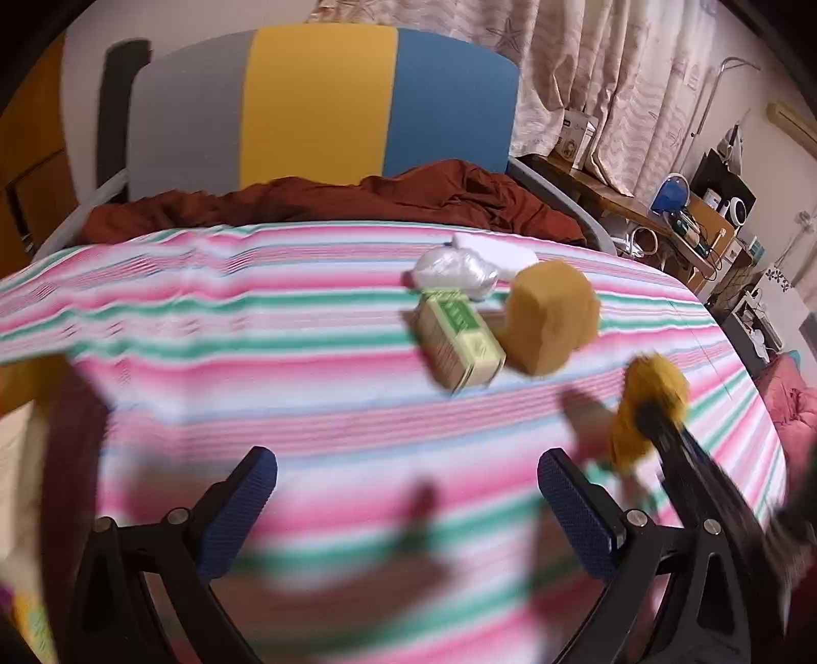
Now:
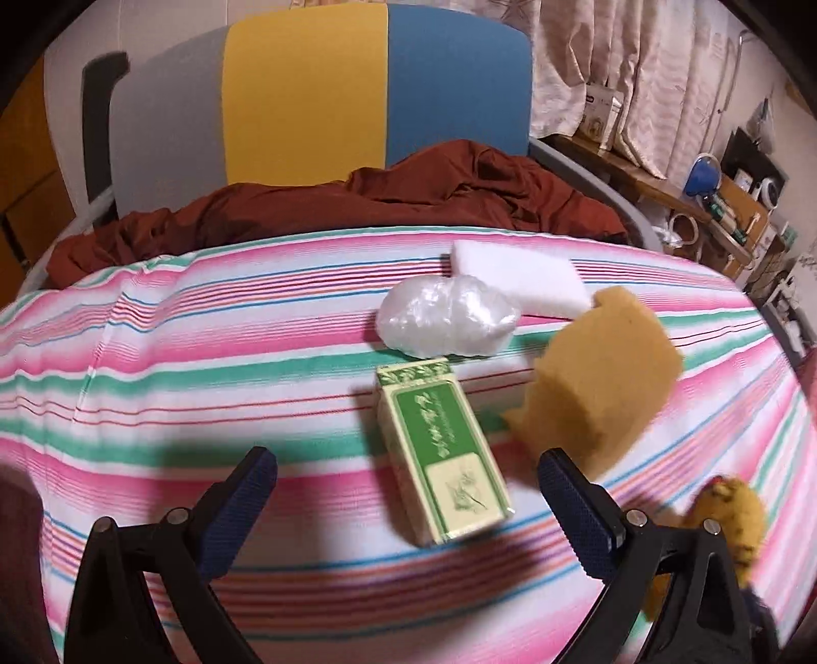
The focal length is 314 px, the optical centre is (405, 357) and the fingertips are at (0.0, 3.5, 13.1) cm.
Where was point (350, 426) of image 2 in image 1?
[401, 329]
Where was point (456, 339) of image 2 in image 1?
[462, 286]
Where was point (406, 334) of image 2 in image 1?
[433, 281]
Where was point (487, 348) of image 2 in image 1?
[480, 293]
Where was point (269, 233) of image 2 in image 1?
[318, 217]
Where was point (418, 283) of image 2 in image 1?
[439, 251]
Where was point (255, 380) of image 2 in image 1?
[333, 303]
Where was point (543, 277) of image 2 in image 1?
[513, 258]
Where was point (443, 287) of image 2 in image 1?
[456, 253]
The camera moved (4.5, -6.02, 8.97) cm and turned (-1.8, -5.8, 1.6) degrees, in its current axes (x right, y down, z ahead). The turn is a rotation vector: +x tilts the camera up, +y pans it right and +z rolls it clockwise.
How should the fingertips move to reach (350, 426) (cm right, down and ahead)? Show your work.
In image 1: (401, 329)
Lens distortion: small
Corrected for the turn = (401, 329) rotated by (1.8, 5.8, -1.6) degrees = (432, 319)
Shift in y = 319 − 426 = -107 px
Pixels from centre = 319 − 357 = -38 px
Depth = (focal length × move down − pixels from centre × move ahead) ÷ shift = (314 × (-6.02) − (-38) × 8.97) ÷ (-107) = (-1890.28 − (-340.86)) ÷ (-107) = -1549.42 ÷ (-107) = 14.5 cm
Right of the camera = (x − centre x) × depth ÷ focal length = (350 − 405) × 14.5 ÷ 314 = -2.5 cm
Down from the camera = (y − centre y) × depth ÷ focal length = (426 − 357) × 14.5 ÷ 314 = 3.2 cm
Offset = (right, down, depth) − fingertips = (-2.5, 3.2, 14.5) − (0.0, 3.5, 13.1) = (-2.5, -0.3, 1.4) cm
Is that point where the fingertips would close? maybe
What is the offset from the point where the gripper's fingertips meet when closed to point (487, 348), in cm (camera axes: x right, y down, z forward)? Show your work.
In image 1: (480, 293)
Lens distortion: small
Corrected for the turn = (480, 293) rotated by (1.8, 5.8, -1.6) degrees = (513, 278)
Shift in y = 278 − 348 = -70 px
Pixels from centre = 278 − 357 = -79 px
Depth = (focal length × move down − pixels from centre × move ahead) ÷ shift = (314 × (-6.02) − (-79) × 8.97) ÷ (-70) = (-1890.28 − (-708.63)) ÷ (-70) = -1181.65 ÷ (-70) = 16.9 cm
Right of the camera = (x − centre x) × depth ÷ focal length = (487 − 405) × 16.9 ÷ 314 = 4.4 cm
Down from the camera = (y − centre y) × depth ÷ focal length = (348 − 357) × 16.9 ÷ 314 = -0.5 cm
Offset = (right, down, depth) − fingertips = (4.4, -0.5, 16.9) − (0.0, 3.5, 13.1) = (4.4, -4.0, 3.8) cm
Is that point where the fingertips would close? no
